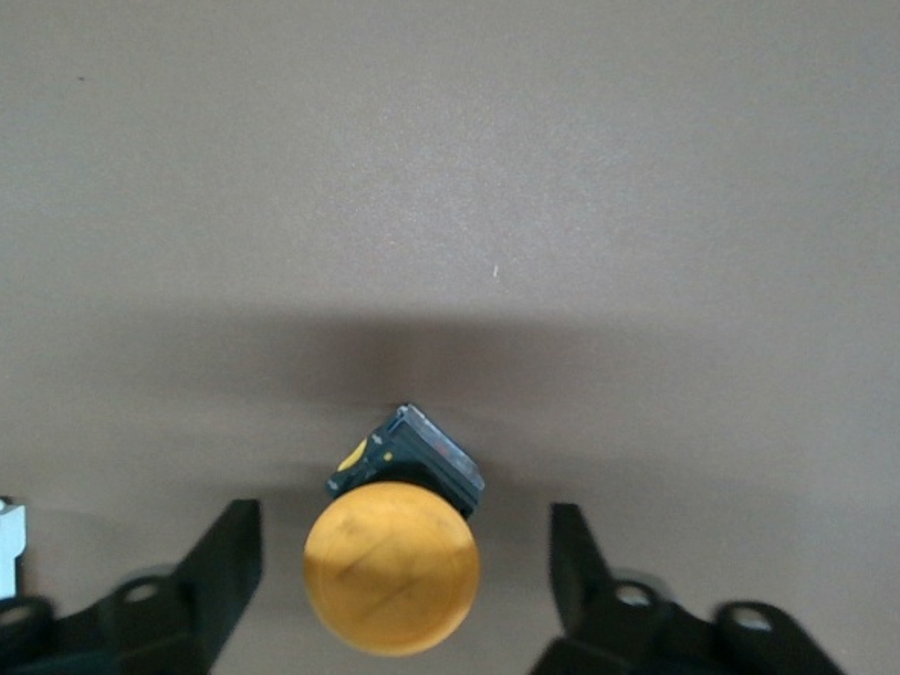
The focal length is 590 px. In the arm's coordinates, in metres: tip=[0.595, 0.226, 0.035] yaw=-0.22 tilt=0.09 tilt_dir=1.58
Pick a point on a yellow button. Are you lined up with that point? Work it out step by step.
Yellow button: pixel (391, 568)
Spot straight below the gripper: (411, 525)
Gap right in the image: about 0.000 m
Gap up in the image: about 0.006 m, ignoring height (the point only appears below the landing spot because of the viewpoint)
Image right, in the arm's axes = (cos(yaw), sin(yaw)) = (cos(-0.22), sin(-0.22)) = (0.976, -0.218)
Image up, in the arm's axes = (-sin(yaw), cos(yaw)) = (0.218, 0.976)
Move = gap right * image right + gap up * image up = 0.000 * (0.976, -0.218) + 0.006 * (0.218, 0.976) = (0.001, 0.006) m
Target = tip + move = (0.595, 0.226) + (0.001, 0.006) = (0.596, 0.232) m
Length of the move = sqrt(0.001^2 + 0.006^2) = 0.006 m
Lined up (within 0.02 m)? 0.006 < 0.02, so yes
